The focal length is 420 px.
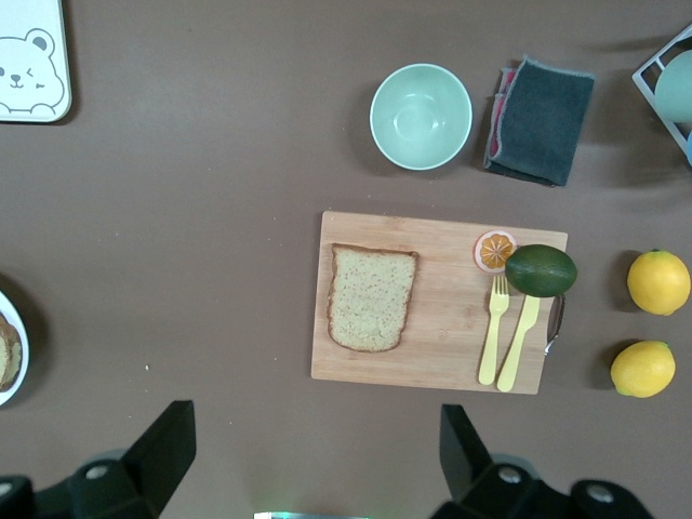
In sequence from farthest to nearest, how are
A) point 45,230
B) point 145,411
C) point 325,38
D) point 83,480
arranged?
point 145,411
point 45,230
point 325,38
point 83,480

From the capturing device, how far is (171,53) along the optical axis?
0.529 m

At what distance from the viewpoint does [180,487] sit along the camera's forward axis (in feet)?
2.110

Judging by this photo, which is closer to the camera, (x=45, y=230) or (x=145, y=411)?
(x=45, y=230)

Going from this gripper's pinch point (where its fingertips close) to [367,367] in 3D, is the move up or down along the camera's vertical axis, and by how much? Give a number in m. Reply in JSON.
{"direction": "down", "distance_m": 0.091}

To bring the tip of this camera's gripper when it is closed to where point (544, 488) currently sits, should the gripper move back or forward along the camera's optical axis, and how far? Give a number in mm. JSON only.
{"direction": "back", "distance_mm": 58}

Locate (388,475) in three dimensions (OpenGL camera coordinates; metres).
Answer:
(0.061, -0.329, -0.641)

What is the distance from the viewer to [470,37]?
1.730ft

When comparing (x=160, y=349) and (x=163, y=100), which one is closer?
(x=163, y=100)

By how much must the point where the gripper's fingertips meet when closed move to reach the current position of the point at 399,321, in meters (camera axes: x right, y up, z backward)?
(0.081, -0.024, -0.418)

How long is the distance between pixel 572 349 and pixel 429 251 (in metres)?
0.261

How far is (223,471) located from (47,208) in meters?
0.459

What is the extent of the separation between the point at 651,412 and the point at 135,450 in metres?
0.743

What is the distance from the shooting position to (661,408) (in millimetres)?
621

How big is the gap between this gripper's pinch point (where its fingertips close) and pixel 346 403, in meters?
0.479

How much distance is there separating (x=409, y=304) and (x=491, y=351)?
13.6 cm

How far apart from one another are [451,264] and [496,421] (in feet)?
0.841

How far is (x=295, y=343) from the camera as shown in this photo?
0.602 metres

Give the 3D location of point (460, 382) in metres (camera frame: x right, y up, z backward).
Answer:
(0.160, -0.174, -0.601)

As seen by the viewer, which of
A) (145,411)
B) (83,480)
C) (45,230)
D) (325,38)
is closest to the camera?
(83,480)

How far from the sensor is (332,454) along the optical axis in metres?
0.634

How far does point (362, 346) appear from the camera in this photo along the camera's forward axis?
590 mm

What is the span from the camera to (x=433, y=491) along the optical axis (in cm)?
64.6

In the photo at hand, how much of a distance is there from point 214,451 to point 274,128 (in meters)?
0.483

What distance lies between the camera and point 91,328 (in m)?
0.596

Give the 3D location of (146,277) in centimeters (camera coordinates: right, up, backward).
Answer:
(-28.3, -2.2, -58.3)
